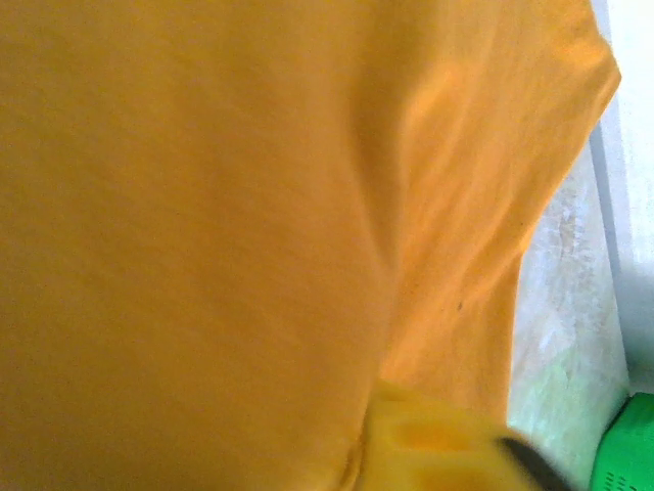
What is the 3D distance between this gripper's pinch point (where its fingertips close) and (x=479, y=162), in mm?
133

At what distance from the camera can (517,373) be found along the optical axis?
0.27 m

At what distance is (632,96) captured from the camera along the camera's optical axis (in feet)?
0.86

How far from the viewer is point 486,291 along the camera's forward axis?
0.686 feet

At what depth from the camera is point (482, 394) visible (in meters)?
0.22

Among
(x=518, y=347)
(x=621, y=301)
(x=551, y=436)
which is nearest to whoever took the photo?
(x=551, y=436)

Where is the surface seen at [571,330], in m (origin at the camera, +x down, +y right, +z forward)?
(0.069, 0.211, 0.334)

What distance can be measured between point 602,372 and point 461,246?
1.316 feet

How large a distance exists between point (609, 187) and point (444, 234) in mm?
254

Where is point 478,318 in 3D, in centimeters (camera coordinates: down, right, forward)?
(3.7, 8.3, 21.0)

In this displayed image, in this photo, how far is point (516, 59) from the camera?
18.8 cm

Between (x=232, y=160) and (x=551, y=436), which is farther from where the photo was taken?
(x=232, y=160)

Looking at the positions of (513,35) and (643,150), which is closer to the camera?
(513,35)

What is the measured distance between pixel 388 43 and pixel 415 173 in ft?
0.15

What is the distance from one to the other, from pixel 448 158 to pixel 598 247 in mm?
261

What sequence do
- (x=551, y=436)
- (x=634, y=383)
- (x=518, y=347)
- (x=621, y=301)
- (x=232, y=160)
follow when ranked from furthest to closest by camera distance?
(x=634, y=383) > (x=621, y=301) > (x=518, y=347) > (x=232, y=160) > (x=551, y=436)

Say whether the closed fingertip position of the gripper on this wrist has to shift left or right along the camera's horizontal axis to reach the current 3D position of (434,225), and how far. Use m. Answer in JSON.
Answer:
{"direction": "right", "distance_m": 0.046}

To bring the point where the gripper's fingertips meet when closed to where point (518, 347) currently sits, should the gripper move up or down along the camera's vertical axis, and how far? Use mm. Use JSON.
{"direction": "down", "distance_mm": 30}

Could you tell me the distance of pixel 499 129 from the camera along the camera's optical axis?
0.19 m

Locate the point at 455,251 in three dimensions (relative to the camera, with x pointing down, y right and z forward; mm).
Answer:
(1, 60, 179)

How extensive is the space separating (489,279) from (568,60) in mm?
131

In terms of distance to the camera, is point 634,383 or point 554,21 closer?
point 554,21

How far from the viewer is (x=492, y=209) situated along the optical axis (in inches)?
7.72

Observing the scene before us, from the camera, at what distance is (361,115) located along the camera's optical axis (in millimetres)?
122

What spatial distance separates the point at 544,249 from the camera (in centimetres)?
25.6

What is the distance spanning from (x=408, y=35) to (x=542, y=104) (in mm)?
130

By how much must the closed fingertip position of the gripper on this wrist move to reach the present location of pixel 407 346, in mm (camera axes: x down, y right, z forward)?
(6, 35, 72)
